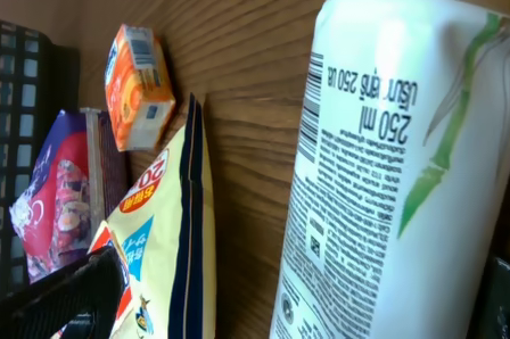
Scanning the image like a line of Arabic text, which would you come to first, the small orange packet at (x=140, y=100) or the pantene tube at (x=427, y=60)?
the pantene tube
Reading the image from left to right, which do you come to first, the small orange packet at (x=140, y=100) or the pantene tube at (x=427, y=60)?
the small orange packet
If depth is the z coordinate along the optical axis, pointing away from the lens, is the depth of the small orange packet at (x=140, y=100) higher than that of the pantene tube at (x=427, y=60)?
yes
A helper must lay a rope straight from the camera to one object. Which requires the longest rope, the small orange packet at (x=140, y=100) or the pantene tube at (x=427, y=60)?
the small orange packet
